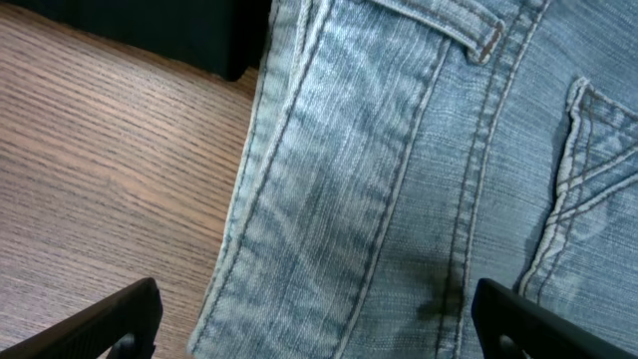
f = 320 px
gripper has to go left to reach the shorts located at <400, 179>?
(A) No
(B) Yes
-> (A) No
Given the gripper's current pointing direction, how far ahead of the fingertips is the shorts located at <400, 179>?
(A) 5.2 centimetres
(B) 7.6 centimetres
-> (A) 5.2 centimetres
